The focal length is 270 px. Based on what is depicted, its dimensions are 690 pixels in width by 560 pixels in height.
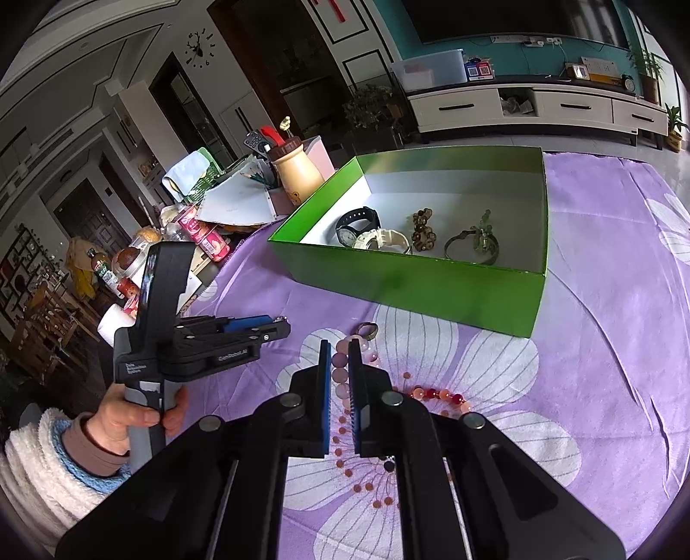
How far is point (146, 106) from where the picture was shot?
2.362 meters

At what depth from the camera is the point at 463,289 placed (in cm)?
17.3

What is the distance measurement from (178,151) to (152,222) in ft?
4.462

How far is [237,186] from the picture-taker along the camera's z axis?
52.0 cm

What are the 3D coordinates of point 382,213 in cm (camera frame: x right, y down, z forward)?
(6.0, -9.6, 37.2)

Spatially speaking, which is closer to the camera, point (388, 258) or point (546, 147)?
point (388, 258)

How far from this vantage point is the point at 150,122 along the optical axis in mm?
2497

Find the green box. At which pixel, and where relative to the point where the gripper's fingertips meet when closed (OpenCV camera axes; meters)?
(410, 284), offset (0.054, -0.033, 0.076)

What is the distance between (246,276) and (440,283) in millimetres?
322

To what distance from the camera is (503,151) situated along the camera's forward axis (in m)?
0.244

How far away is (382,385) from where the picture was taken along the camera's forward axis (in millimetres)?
84

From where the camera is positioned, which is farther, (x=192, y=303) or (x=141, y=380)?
(x=192, y=303)

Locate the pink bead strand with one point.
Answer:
(340, 360)

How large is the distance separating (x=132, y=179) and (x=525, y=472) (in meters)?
5.083

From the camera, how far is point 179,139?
290.2 centimetres

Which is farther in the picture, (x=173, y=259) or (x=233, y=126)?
(x=233, y=126)

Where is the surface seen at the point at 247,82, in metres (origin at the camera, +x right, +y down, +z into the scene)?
(-0.929, -1.971, 1.972)

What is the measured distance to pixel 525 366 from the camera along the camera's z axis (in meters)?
0.156

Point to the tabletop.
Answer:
(604, 344)

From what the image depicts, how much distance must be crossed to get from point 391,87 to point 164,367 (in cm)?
210.6
